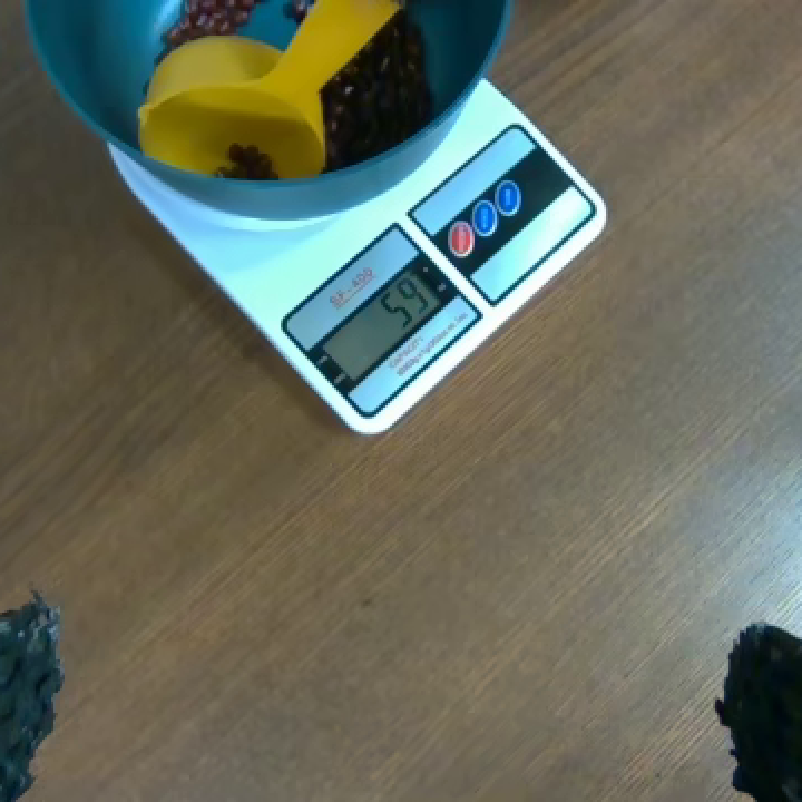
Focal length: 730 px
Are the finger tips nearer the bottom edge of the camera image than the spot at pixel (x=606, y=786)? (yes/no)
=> no
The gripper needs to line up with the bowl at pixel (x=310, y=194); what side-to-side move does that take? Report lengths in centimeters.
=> 3.2 to the left
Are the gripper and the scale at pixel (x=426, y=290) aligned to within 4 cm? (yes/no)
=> yes
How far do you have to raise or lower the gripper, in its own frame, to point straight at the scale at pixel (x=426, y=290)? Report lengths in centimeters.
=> 2.2 down
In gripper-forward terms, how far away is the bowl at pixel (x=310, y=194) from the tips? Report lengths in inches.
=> 7.2
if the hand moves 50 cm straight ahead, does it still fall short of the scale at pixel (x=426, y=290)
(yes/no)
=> no
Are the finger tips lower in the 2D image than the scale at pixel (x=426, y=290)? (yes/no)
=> yes
